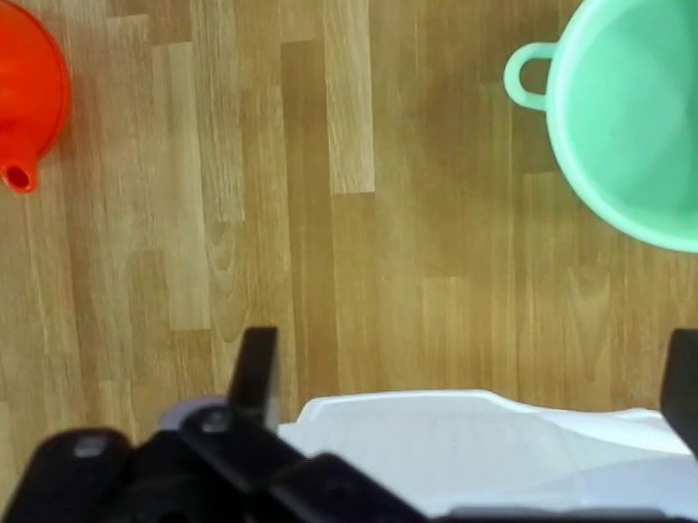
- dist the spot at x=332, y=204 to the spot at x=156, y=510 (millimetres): 335
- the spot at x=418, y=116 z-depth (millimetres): 426
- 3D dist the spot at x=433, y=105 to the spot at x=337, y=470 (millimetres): 354
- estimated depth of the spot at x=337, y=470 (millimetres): 96
